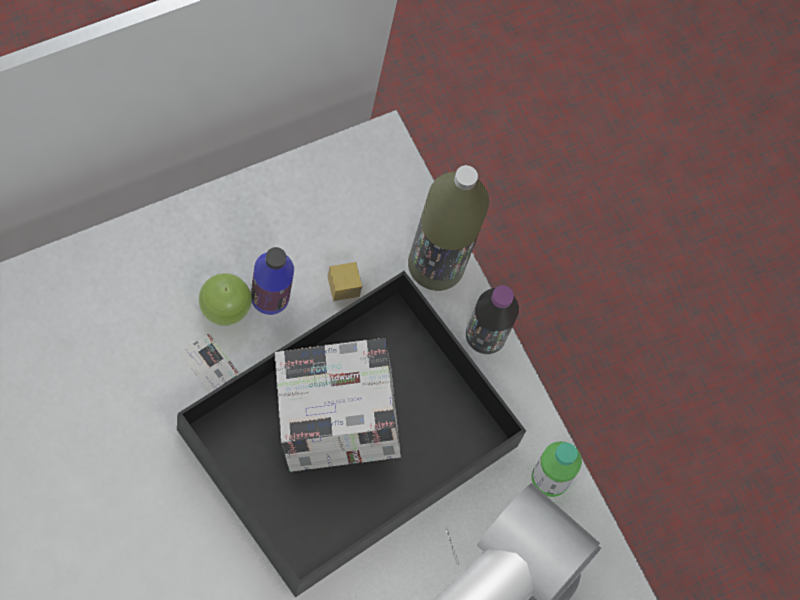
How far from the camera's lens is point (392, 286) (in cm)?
297.1

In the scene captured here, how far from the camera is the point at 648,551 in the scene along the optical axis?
12.018 ft

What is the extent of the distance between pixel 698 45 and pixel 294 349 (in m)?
1.511

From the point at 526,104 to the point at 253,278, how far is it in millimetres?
1221

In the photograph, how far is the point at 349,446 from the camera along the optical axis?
2.808 meters

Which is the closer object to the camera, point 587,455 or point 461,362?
point 461,362

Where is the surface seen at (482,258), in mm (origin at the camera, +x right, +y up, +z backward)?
(158, 80, -3846)

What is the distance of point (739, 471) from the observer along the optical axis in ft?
12.281

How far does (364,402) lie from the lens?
110.36 inches

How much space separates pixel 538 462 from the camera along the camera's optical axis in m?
2.888

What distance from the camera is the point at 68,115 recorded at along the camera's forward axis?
2819 millimetres

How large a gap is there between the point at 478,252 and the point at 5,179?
119.1 centimetres

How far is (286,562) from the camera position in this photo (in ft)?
9.081

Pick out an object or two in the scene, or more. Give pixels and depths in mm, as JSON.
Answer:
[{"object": "bottle", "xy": [272, 281], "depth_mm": 2881}, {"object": "card", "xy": [209, 362], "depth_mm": 2944}]

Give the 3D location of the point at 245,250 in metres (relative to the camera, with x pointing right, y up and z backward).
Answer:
(-0.233, 0.075, -3.019)

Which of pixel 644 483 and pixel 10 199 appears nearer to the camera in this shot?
pixel 10 199

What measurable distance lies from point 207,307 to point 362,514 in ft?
1.232
